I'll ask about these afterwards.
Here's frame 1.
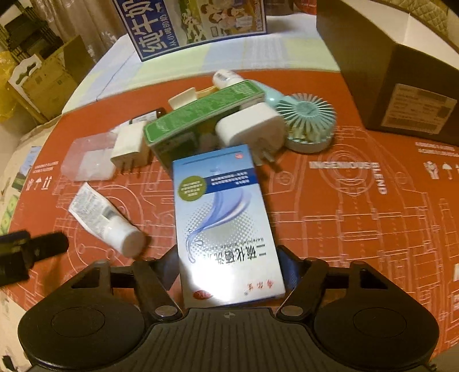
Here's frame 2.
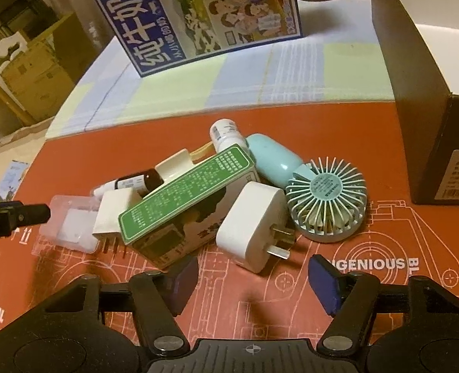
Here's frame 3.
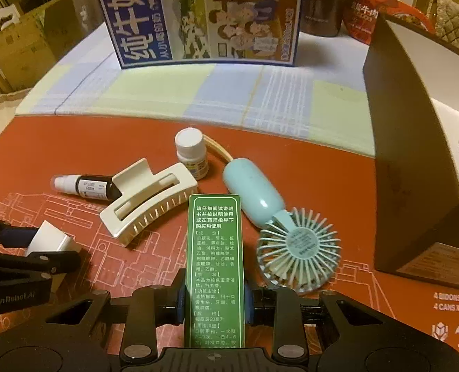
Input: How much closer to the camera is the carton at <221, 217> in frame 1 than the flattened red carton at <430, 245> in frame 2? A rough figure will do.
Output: 5 centimeters.
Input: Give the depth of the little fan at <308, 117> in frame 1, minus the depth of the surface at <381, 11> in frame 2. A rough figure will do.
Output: -9 centimeters.
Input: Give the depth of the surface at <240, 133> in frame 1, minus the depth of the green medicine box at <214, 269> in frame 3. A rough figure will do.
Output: 5 centimeters.
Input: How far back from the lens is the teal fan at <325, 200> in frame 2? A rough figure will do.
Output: 20 centimeters.
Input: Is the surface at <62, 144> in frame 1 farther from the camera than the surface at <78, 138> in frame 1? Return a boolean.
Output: True
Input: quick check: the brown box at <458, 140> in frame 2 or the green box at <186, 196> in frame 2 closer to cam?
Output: The brown box.
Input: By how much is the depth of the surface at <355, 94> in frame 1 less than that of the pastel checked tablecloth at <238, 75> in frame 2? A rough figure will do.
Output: 15 centimeters.
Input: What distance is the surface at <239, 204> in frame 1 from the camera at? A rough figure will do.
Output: 13 centimeters.
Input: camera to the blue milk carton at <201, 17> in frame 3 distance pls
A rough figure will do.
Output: 30 centimeters.
